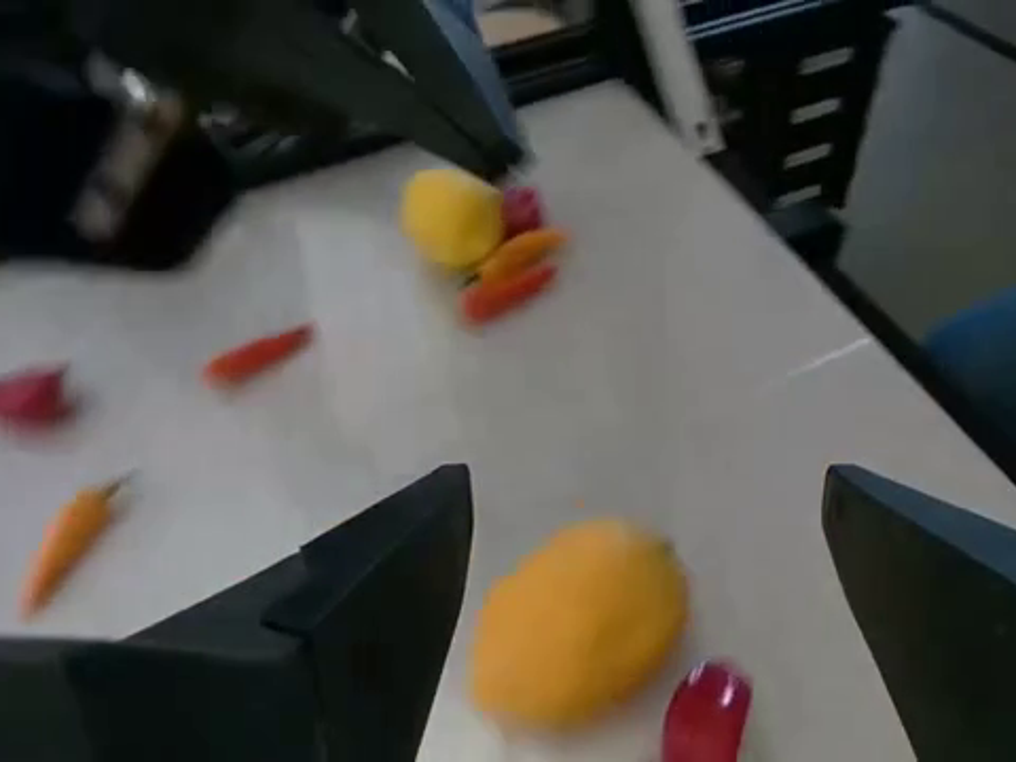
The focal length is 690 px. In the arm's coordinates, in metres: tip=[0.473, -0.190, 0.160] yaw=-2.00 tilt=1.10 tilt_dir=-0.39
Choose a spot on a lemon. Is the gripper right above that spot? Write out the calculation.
Lemon: pixel (574, 623)
Where the gripper would land: below the picture
Gap right in the picture ≈ -0.024 m
Gap up in the picture ≈ 0.029 m
Picture right, in the arm's axes = (cos(yaw), sin(yaw)) = (cos(-2.00), sin(-2.00)) = (-0.416, -0.909)
Picture up, in the arm's axes = (-sin(yaw), cos(yaw)) = (0.909, -0.416)
Move = gap right · picture right + gap up · picture up = -0.024 · (-0.416, -0.909) + 0.029 · (0.909, -0.416) = (0.036, 0.010) m
Target = tip + move = (0.473, -0.190) + (0.036, 0.010) = (0.509, -0.180) m
Length of the move = √(0.036² + 0.010²) = 0.037 m
Lined up (within 0.02 m)? 0.037 ≥ 0.02, so no
